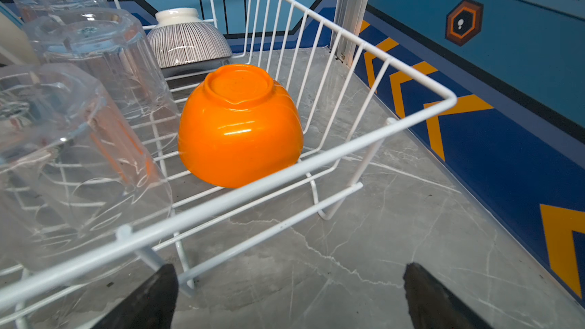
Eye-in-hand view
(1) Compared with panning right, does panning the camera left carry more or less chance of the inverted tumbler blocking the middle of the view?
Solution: more
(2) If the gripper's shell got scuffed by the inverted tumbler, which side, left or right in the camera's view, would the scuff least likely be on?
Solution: right
